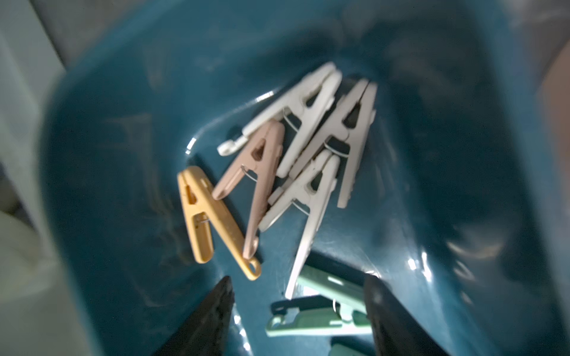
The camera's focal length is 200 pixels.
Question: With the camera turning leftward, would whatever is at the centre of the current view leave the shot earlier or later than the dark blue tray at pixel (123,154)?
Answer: earlier

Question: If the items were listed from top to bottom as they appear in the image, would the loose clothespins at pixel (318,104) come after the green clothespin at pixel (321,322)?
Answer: no

